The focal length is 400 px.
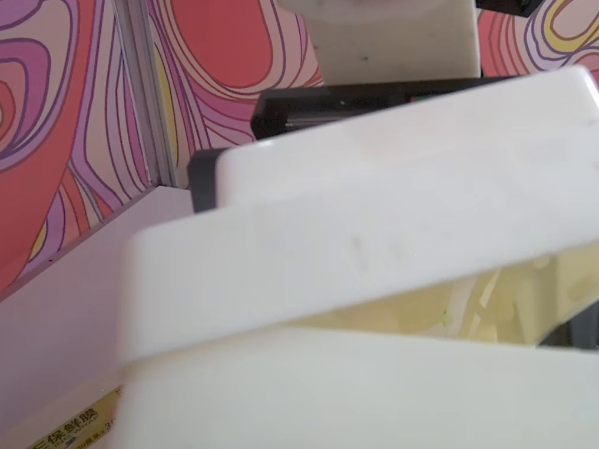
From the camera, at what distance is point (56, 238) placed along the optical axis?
0.683 meters

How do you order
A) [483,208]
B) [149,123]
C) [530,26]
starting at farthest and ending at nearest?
[149,123] > [530,26] > [483,208]

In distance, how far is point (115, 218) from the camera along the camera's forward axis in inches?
30.10

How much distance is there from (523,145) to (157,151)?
0.849 meters

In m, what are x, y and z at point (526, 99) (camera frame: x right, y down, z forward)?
(0.034, -0.018, 0.054)

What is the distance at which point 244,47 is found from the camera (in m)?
0.719

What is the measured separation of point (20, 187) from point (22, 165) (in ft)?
0.090

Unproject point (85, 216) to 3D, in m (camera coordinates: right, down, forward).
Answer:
(-0.319, -0.009, 0.728)

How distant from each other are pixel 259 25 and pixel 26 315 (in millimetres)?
495

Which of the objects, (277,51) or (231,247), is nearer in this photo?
(231,247)

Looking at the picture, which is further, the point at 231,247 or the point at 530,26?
the point at 530,26

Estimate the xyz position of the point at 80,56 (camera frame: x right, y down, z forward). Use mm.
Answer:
(-304, -229, 690)

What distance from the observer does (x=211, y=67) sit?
0.756 metres

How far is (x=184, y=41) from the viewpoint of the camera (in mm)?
750

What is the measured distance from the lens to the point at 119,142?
2.555 ft

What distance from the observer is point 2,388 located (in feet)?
1.510

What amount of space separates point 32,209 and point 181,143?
0.897 feet

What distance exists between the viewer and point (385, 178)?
5.2 cm

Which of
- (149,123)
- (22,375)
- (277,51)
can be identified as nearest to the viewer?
(22,375)

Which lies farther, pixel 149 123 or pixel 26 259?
pixel 149 123

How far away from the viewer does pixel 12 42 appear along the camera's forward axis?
23.60 inches

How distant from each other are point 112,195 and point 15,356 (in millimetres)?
335

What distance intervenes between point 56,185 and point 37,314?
20.4 centimetres
